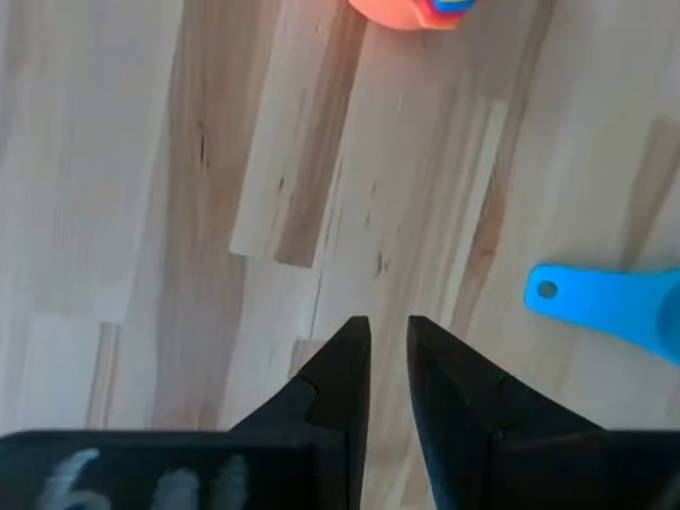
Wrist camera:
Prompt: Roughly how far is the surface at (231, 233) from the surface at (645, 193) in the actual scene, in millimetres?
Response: As the crow flies, the surface at (231, 233) to the surface at (645, 193) is 251 mm.

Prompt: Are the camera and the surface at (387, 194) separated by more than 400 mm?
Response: No.

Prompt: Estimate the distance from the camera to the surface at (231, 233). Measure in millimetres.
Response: Looking through the camera, the surface at (231, 233) is about 242 mm away.

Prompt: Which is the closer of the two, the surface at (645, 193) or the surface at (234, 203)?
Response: Of the surface at (645, 193) and the surface at (234, 203), nearest the camera position is the surface at (234, 203).

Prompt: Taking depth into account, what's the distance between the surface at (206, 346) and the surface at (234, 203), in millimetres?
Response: The vector from the surface at (206, 346) to the surface at (234, 203) has a length of 79 mm.

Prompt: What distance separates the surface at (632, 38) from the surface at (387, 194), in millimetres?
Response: The 3D distance between the surface at (632, 38) and the surface at (387, 194) comes to 171 mm.

